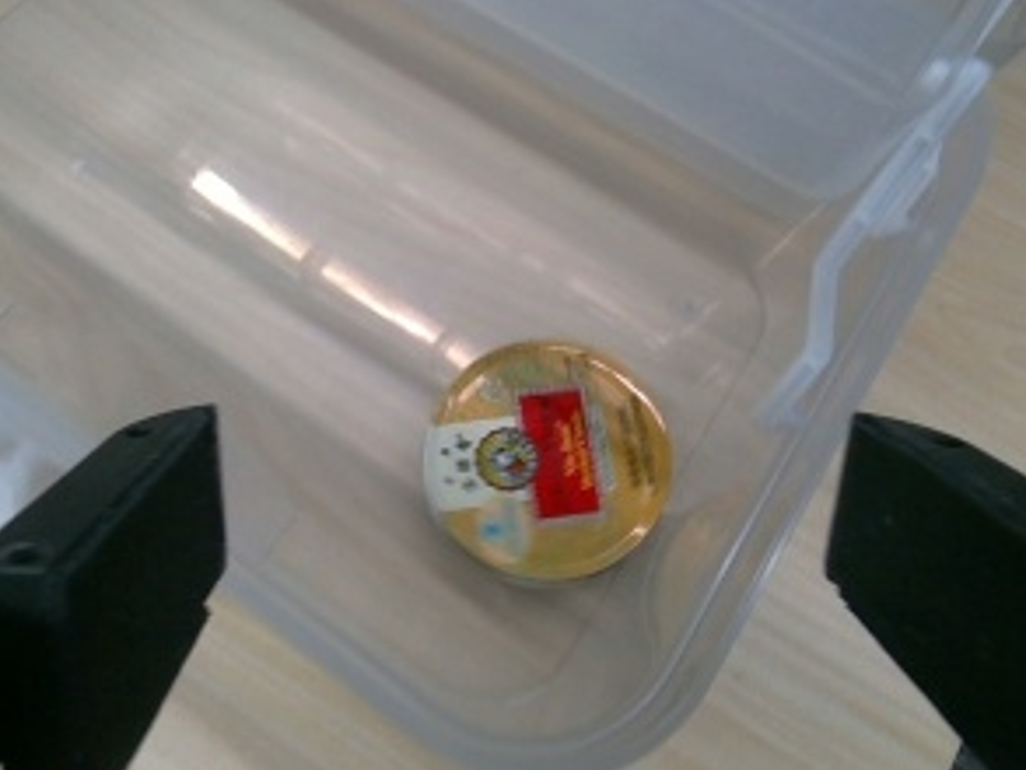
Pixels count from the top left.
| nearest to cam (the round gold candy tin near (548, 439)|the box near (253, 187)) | round gold candy tin |
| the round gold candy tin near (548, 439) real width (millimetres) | 71 |
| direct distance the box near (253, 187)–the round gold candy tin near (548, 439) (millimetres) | 143 |
